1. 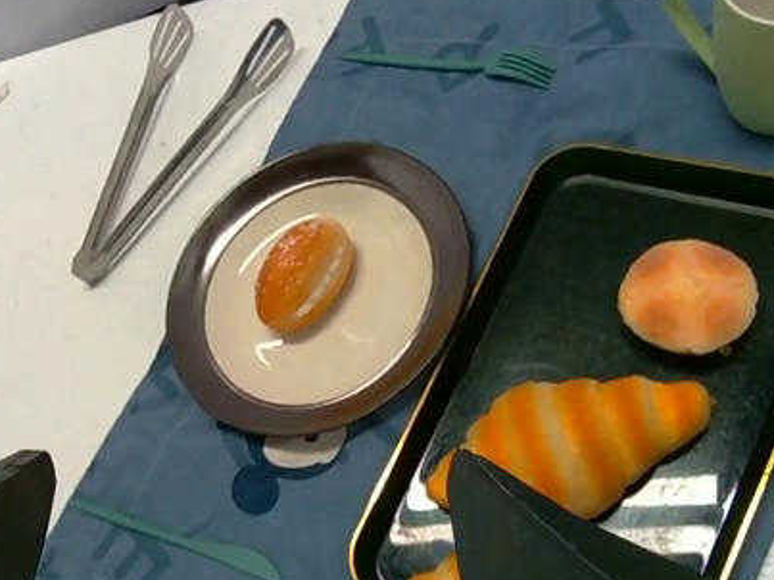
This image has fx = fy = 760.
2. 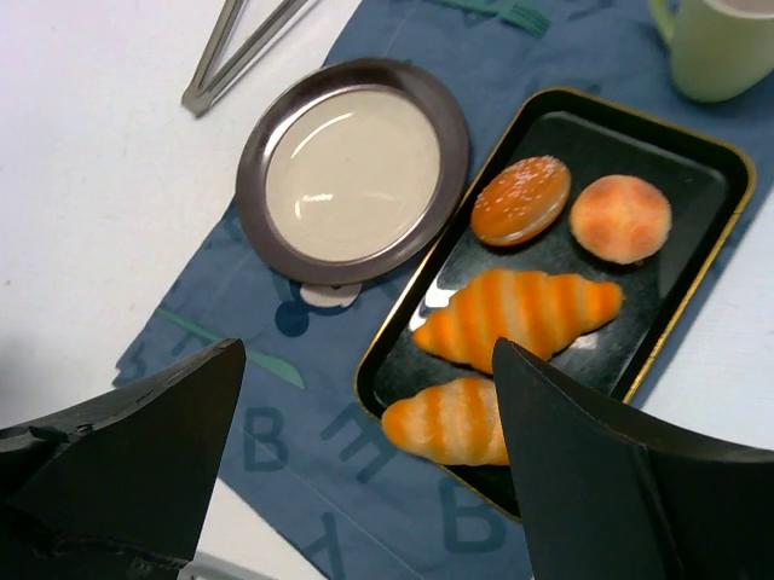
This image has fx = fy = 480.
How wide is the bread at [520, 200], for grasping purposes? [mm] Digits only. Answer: 55
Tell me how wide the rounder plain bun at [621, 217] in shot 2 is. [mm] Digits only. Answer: 69
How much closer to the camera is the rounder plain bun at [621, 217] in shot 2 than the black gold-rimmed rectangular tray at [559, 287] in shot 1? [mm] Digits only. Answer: 131
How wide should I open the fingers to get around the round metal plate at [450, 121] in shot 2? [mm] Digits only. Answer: 224
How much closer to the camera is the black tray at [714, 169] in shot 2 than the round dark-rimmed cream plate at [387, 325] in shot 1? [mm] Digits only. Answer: 138
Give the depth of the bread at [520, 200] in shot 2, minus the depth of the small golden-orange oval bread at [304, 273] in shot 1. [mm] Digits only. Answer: -147
